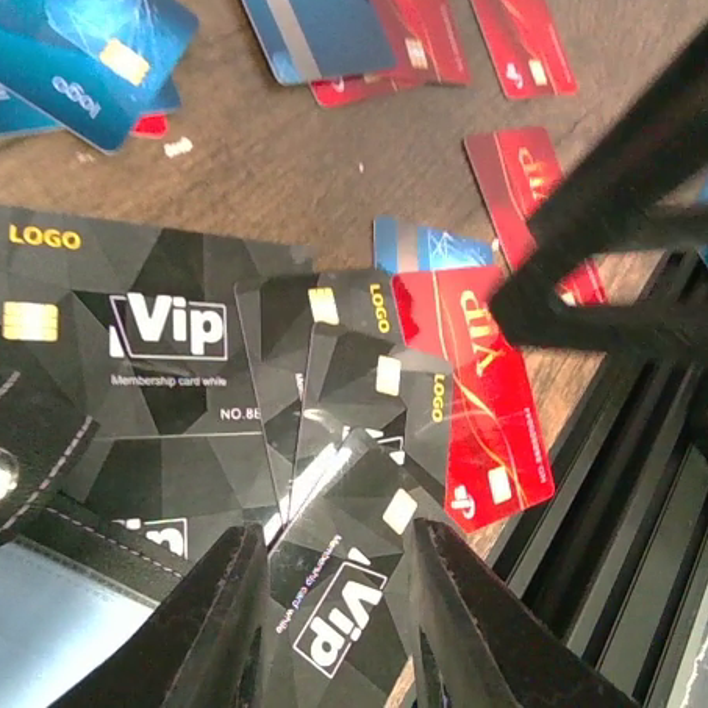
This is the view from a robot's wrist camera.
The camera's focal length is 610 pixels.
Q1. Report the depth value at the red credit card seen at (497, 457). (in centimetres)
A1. The camera is 20.7 centimeters from the red credit card seen at (497, 457).

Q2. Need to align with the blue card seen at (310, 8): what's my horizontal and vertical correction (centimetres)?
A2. Move the gripper 0.9 centimeters left and 8.6 centimeters up.

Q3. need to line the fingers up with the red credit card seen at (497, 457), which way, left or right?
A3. Confirmed: right.

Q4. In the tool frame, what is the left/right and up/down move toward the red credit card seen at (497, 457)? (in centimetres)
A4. The sideways and vertical offset from the gripper's axis to the red credit card seen at (497, 457) is 5.4 centimeters right and 5.2 centimeters down.

